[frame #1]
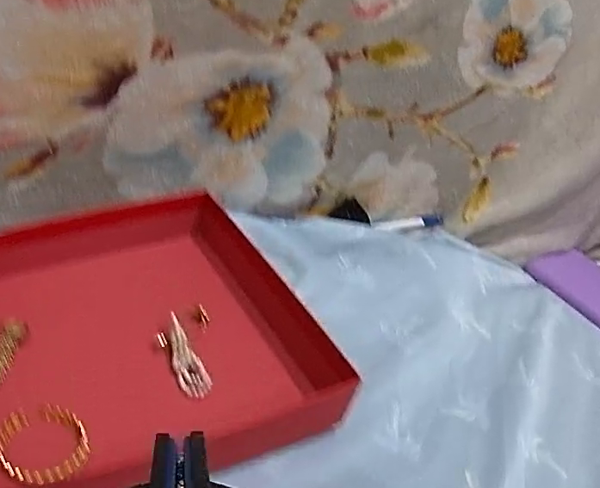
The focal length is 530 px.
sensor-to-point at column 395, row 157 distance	23 inches
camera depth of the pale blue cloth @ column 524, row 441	15 inches
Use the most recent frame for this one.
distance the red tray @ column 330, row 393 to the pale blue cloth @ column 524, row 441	8 inches
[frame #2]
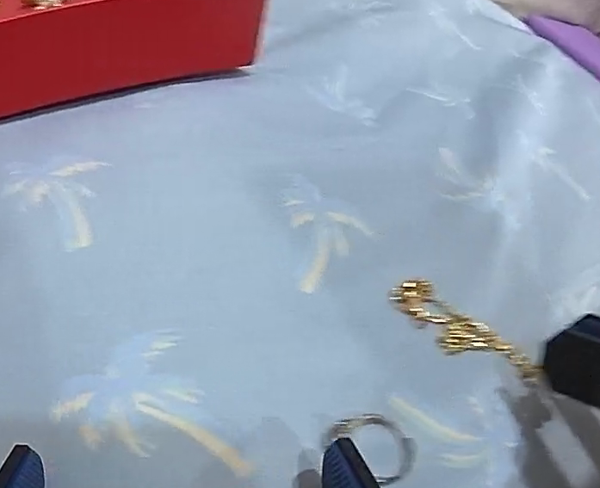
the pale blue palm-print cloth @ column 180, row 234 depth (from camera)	7 inches
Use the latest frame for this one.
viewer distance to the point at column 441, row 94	12 inches
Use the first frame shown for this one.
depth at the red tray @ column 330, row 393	12 inches
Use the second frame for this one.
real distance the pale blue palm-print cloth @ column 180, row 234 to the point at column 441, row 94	8 inches
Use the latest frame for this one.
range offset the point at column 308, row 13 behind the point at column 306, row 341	7 inches
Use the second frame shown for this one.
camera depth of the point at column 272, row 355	6 inches
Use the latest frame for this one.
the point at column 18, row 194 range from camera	7 inches
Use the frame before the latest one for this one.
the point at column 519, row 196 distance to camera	25 inches
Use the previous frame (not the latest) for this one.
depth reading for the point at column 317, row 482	13 inches
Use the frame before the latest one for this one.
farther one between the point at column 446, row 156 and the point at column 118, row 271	The point at column 446, row 156
